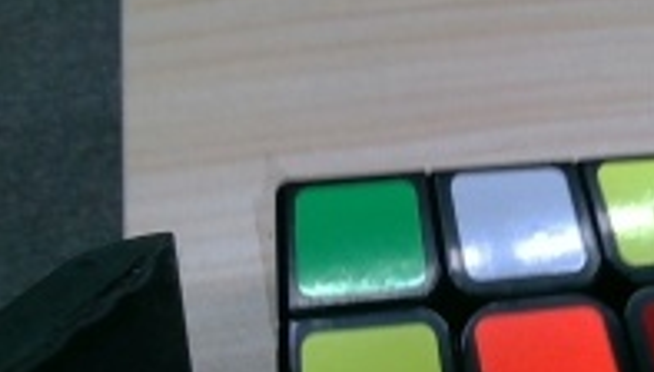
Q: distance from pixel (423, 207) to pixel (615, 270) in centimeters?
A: 2.4cm
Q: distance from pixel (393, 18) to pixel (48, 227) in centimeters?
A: 82.1cm
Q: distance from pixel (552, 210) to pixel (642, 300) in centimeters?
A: 1.5cm
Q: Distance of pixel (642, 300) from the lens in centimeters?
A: 7.7cm
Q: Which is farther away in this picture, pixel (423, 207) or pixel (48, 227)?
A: pixel (48, 227)
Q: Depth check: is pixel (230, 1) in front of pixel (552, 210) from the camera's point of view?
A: nope
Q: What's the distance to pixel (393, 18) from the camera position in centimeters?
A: 18.4cm
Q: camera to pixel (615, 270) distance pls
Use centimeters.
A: 7.9cm
